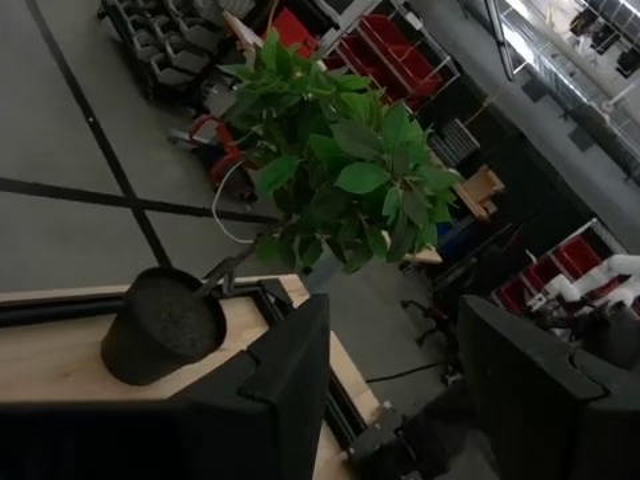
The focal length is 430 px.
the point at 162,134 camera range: 2.87 m
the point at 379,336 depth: 3.14 m
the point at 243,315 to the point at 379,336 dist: 2.53 m
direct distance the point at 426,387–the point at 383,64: 3.56 m
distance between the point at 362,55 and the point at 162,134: 3.03 m
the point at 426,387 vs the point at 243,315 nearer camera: the point at 243,315
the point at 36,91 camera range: 2.26 m
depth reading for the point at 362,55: 5.05 m
